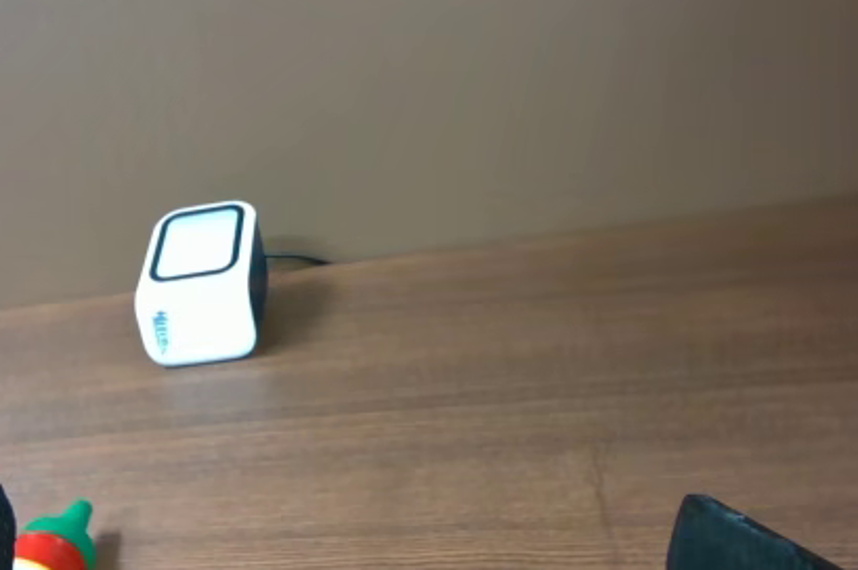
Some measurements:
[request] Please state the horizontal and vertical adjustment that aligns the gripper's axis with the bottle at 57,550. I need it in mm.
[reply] left 133, then down 175
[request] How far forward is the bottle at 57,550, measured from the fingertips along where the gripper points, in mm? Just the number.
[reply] 160
